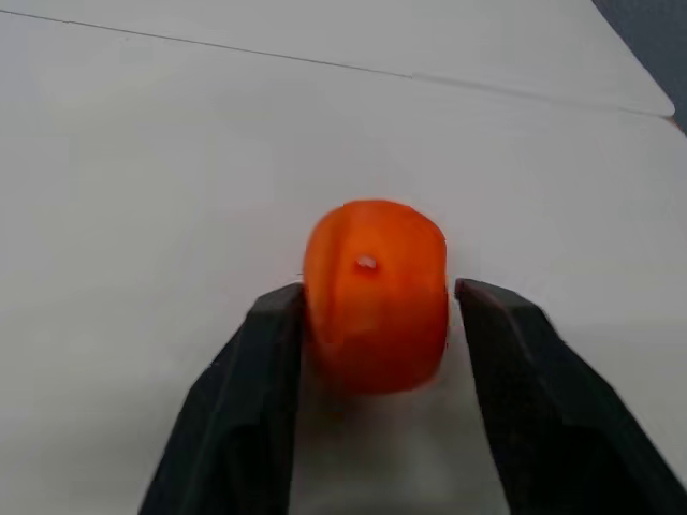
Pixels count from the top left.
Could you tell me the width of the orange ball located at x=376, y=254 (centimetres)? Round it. 3
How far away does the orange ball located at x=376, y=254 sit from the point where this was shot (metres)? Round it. 0.09
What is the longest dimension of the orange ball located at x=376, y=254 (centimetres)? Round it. 4
